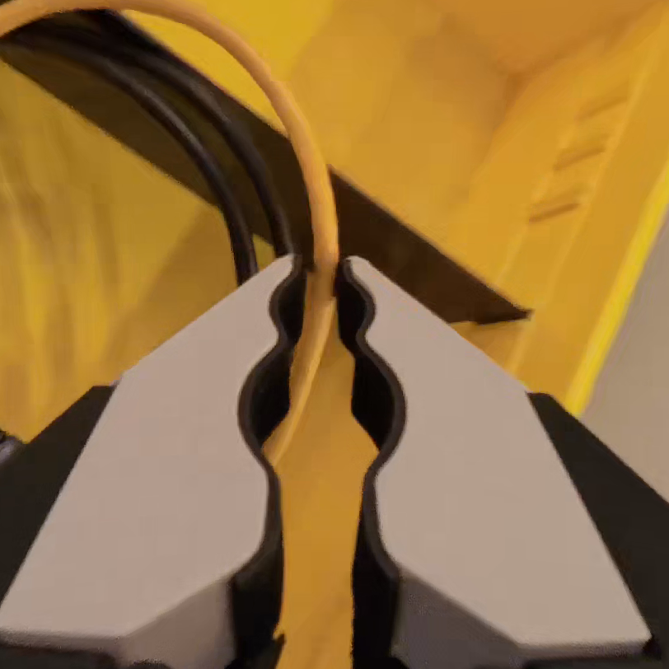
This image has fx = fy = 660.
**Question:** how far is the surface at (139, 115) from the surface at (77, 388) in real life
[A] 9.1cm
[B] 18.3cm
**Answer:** [A]

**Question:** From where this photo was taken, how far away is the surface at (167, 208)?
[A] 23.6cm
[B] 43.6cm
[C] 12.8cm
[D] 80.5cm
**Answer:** [A]

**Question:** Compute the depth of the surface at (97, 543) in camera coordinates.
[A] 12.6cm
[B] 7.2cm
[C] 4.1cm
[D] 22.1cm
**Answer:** [B]

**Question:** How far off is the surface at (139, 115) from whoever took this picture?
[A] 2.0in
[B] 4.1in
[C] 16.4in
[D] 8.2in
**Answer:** [D]

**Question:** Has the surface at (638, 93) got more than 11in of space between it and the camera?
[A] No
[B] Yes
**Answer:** [A]

